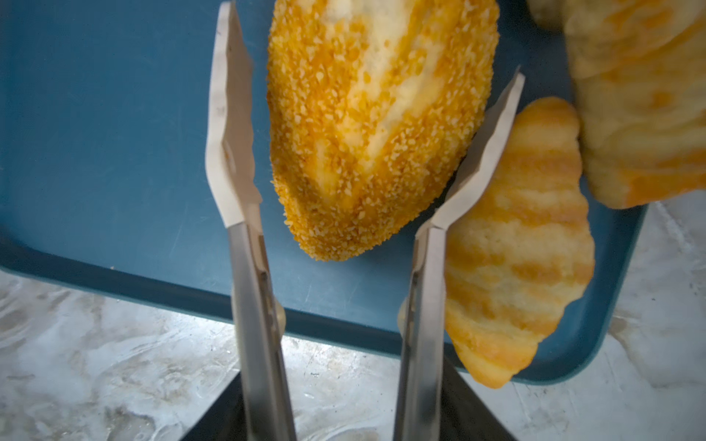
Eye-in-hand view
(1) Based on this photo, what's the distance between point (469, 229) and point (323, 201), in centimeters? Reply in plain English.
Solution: Measured in 3D, the distance from point (469, 229) to point (323, 201) is 6.9 centimeters.
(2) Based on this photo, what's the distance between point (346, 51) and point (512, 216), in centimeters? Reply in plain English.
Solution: Measured in 3D, the distance from point (346, 51) to point (512, 216) is 9.2 centimeters.
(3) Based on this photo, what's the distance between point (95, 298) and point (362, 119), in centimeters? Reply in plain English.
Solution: Measured in 3D, the distance from point (95, 298) to point (362, 119) is 19.9 centimeters.
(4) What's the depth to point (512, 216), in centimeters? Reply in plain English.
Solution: The camera is separated from point (512, 216) by 10.8 centimeters.
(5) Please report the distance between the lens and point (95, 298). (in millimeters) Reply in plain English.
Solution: From the lens, point (95, 298) is about 159 millimeters away.
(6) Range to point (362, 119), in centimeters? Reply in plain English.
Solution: The range from the camera to point (362, 119) is 8.6 centimeters.
